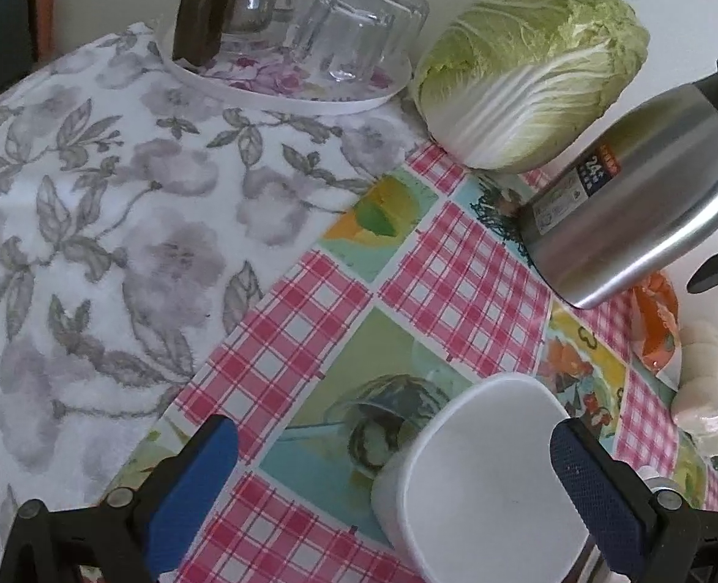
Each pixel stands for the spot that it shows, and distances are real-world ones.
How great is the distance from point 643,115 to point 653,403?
28.5 centimetres

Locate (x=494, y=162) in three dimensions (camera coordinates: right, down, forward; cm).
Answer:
(11.4, -11.2, 29.4)

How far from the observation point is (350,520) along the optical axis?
16.5cm

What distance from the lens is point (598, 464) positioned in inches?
2.91

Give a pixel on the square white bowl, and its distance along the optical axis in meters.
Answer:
[486,498], 0.190 meters

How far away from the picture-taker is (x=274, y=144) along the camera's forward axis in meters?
0.26

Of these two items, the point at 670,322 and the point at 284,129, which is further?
the point at 670,322

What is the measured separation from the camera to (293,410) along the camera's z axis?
18.3 cm

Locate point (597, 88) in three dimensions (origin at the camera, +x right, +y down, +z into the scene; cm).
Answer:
(16.8, -15.1, 20.3)

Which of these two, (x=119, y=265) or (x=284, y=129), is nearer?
(x=119, y=265)

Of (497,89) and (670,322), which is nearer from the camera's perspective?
(497,89)

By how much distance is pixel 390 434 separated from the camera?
19.5cm

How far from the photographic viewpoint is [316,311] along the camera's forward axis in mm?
212

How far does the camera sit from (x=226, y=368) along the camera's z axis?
0.18 metres

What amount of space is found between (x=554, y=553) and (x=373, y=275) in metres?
0.20

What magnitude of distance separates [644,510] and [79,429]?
0.22m

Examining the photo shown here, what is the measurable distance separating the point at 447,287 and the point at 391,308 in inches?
1.88

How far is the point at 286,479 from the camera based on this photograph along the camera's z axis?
0.543 ft
